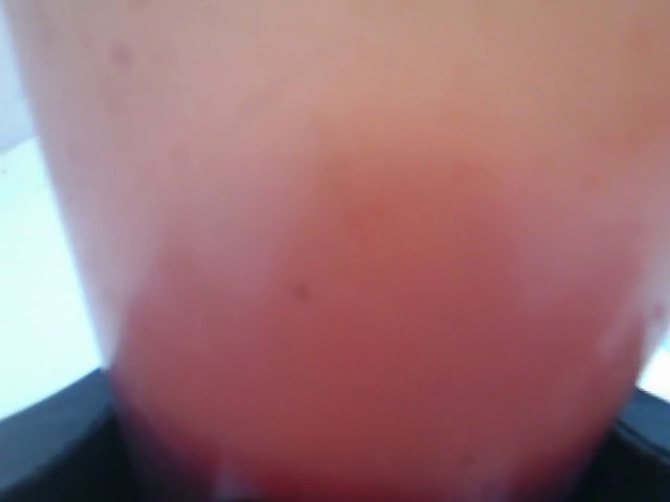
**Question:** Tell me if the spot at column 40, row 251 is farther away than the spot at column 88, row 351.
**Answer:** Yes.

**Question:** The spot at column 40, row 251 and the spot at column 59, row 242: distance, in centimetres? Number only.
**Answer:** 1.2

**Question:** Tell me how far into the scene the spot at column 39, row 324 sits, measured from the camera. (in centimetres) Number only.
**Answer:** 26.5

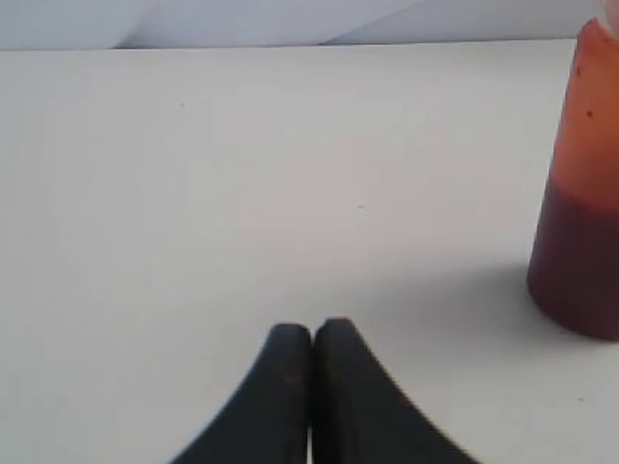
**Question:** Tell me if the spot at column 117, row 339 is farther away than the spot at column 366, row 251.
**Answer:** No.

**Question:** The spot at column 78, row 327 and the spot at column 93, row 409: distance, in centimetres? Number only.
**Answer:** 5.8

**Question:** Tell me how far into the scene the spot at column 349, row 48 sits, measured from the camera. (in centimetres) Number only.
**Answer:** 69.5

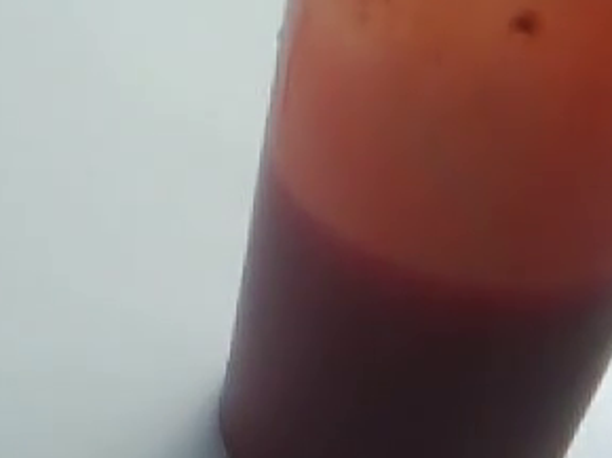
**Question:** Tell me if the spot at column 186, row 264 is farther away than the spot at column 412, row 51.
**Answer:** Yes.

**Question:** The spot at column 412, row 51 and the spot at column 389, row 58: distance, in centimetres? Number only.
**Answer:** 0.4

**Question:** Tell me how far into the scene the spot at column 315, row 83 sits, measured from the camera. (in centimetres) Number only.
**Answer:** 15.6

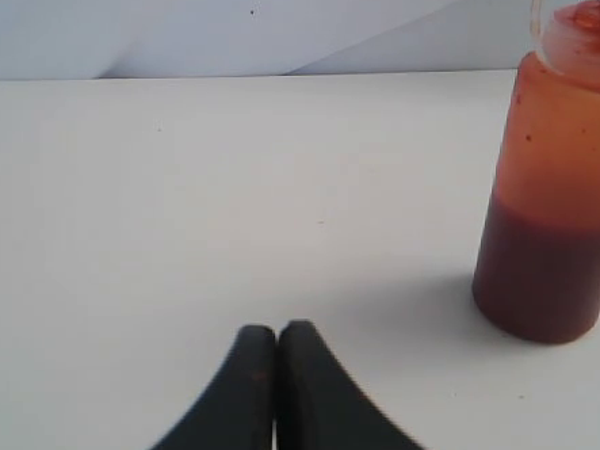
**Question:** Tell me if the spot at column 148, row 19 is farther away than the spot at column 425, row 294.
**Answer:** Yes.

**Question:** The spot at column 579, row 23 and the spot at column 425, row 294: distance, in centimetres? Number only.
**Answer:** 17.7

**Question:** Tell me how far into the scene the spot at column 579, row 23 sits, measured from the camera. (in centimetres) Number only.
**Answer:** 31.0

